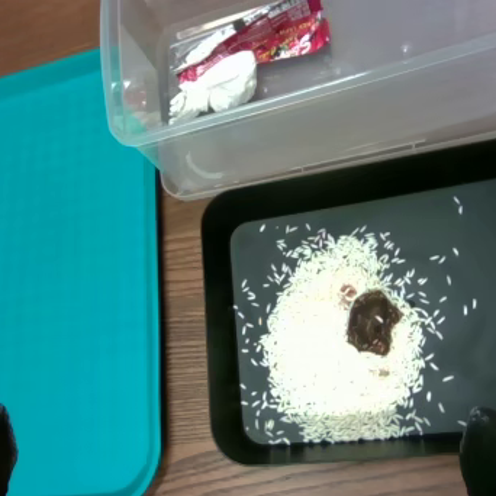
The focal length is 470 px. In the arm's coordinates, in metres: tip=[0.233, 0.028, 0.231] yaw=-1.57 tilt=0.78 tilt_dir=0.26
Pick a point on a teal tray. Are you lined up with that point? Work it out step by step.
Teal tray: at (9, 316)
Spot straight below the gripper: (324, 419)
Error right in the picture ≈ -0.267 m
Error up in the picture ≈ 0.083 m
Picture right, in the arm's axes = (cos(yaw), sin(yaw)) = (cos(-1.57), sin(-1.57)) = (0.001, -1.000)
Picture up, in the arm's axes = (-sin(yaw), cos(yaw)) = (1.000, 0.001)
Move = error right × picture right + error up × picture up = -0.267 × (0.001, -1.000) + 0.083 × (1.000, 0.001) = (0.083, 0.267) m
New position = tip + move = (0.233, 0.028) + (0.083, 0.267) = (0.316, 0.295) m
Distance to move = √(0.083² + 0.267²) = 0.280 m
Lined up (within 0.02 m)? 0.280 ≥ 0.02, so no
